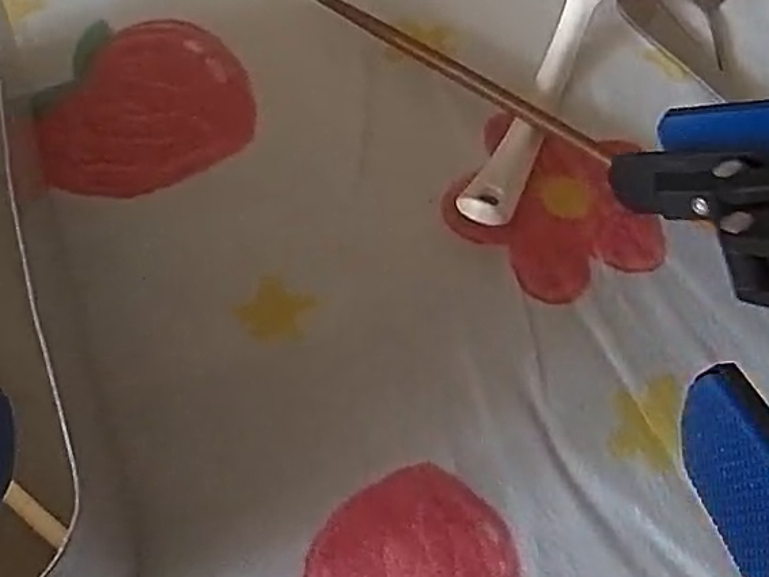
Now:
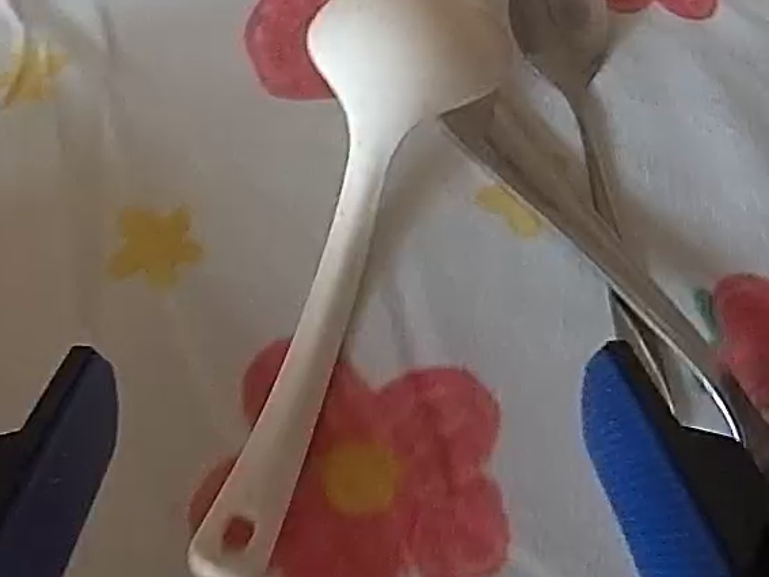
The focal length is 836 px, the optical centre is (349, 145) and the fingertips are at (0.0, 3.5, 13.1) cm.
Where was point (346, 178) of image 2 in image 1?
[563, 16]
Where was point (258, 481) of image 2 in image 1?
[501, 175]
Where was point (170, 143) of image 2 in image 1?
out of view
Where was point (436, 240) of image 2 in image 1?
[616, 73]
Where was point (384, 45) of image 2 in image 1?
out of view
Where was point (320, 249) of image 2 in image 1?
[543, 55]
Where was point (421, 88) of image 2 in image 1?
out of view
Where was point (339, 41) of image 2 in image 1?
out of view
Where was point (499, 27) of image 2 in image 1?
out of view
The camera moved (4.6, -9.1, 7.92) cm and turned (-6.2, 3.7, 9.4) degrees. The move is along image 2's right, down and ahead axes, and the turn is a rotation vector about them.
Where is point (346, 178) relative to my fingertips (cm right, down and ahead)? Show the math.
Same point in image 1: (563, 16)
Lens distortion: small
With the camera's turn undone = (563, 16) rotated by (6.2, -3.7, -9.4) degrees = (480, -105)
Shift in y = -105 - 178 = -283 px
Pixels from centre = -105 - 145 = -250 px
Depth = (focal length * move down - pixels from centre * move ahead) / shift = (836 * (-9.1) - (-250) * 7.92) / (-283) = (-7607.6 - (-1980)) / (-283) = -5627.6 / (-283) = 19.9 cm
Right of the camera = (x - centre x) * depth / focal length = (346 - 349) * 19.9 / 836 = -0.1 cm
Down from the camera = (y - centre y) * depth / focal length = (178 - 145) * 19.9 / 836 = 0.8 cm
Offset = (right, down, depth) - fingertips = (-0.1, 0.8, 19.9) - (0.0, 3.5, 13.1) = (-0.1, -2.7, 6.8) cm
Between the fingers? no
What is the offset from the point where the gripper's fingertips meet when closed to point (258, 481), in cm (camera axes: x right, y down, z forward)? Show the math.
Same point in image 1: (501, 175)
Lens distortion: noticeable, but triangulation still works here
With the camera's turn undone = (501, 175) rotated by (6.2, -3.7, -9.4) degrees = (442, 64)
Shift in y = 64 - 481 = -417 px
Pixels from centre = 64 - 145 = -81 px
Depth = (focal length * move down - pixels from centre * move ahead) / shift = (836 * (-9.1) - (-81) * 7.92) / (-417) = (-7607.6 - (-641.52)) / (-417) = -6966.08 / (-417) = 16.7 cm
Right of the camera ~ -1.9 cm
Down from the camera ~ 7.1 cm
Offset = (right, down, depth) - fingertips = (-1.9, 7.1, 16.7) - (0.0, 3.5, 13.1) = (-1.9, 3.6, 3.6) cm
Between the fingers? no
